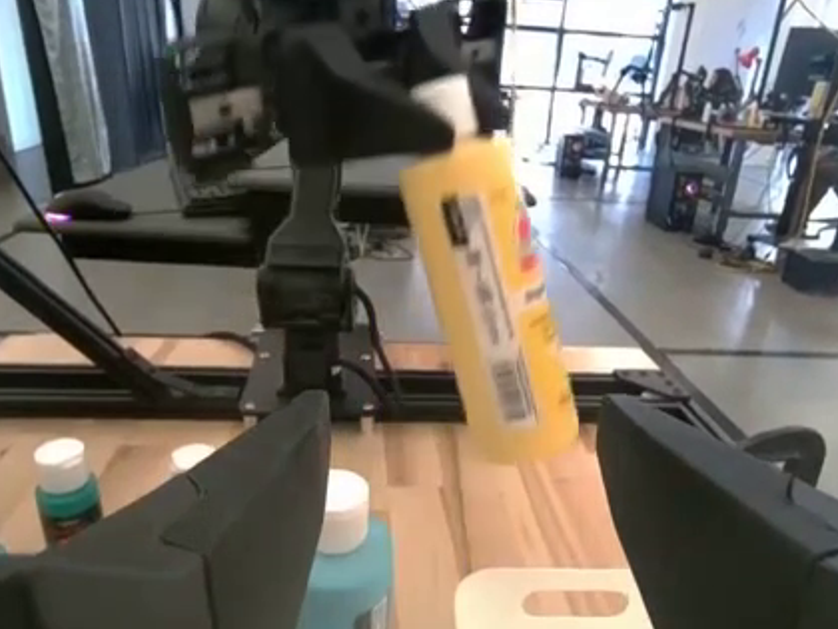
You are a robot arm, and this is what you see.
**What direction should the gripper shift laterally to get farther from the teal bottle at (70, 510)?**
right

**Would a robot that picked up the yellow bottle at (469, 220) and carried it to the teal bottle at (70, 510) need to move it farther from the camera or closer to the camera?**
farther

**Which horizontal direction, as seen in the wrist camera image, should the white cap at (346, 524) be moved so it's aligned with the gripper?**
right

